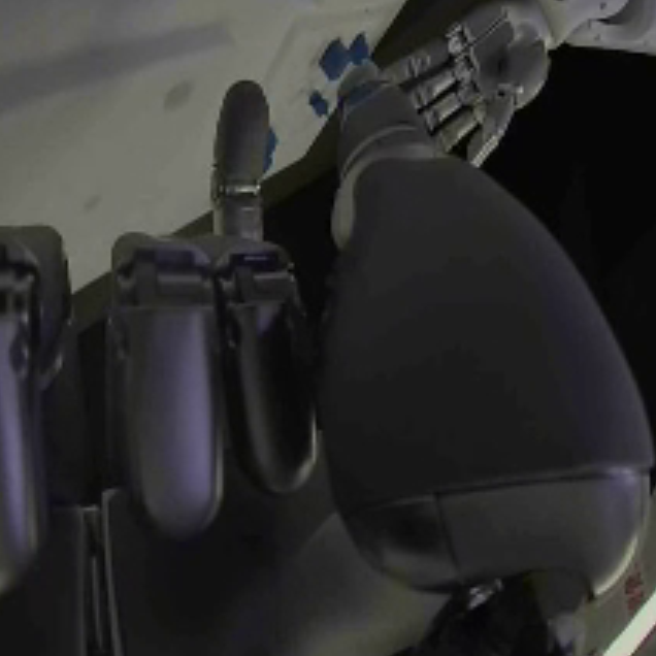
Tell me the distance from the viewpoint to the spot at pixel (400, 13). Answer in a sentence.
The range from the camera to the spot at pixel (400, 13) is 36.6 centimetres.
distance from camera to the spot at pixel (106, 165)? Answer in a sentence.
The camera sees the spot at pixel (106, 165) at a depth of 19.3 centimetres.
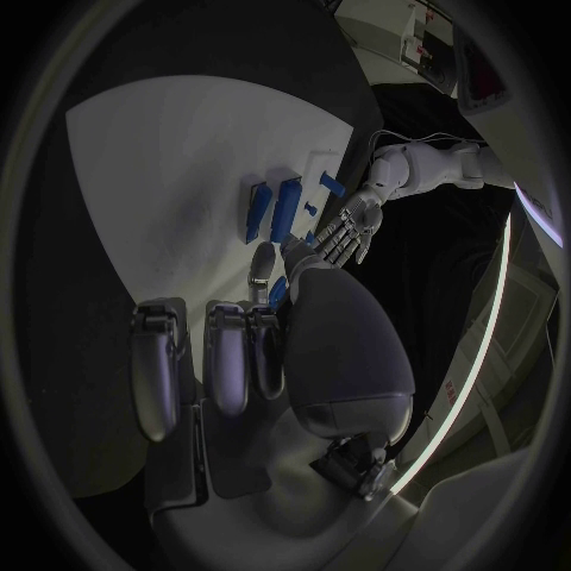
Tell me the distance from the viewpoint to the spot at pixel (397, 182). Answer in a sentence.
The range from the camera to the spot at pixel (397, 182) is 31.6 centimetres.
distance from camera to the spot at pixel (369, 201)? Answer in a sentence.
The camera sees the spot at pixel (369, 201) at a depth of 32.6 centimetres.
